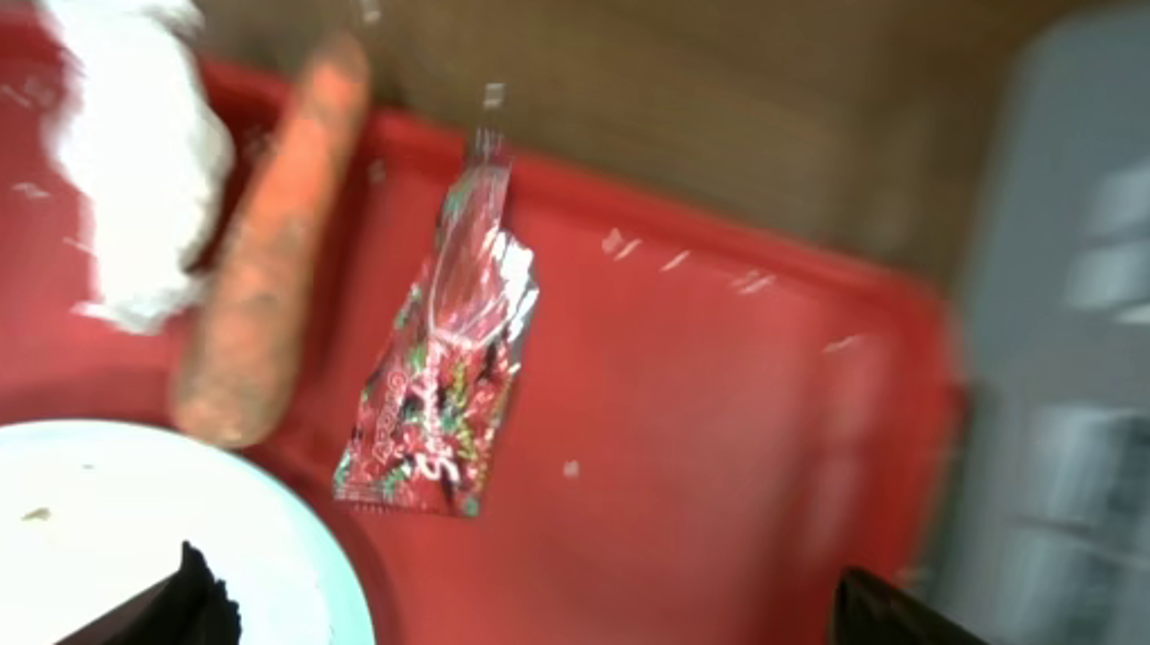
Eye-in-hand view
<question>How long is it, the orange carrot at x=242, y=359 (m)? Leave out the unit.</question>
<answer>0.129</answer>
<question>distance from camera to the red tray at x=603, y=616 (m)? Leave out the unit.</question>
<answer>0.301</answer>
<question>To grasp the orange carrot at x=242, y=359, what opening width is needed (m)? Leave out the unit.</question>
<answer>0.025</answer>
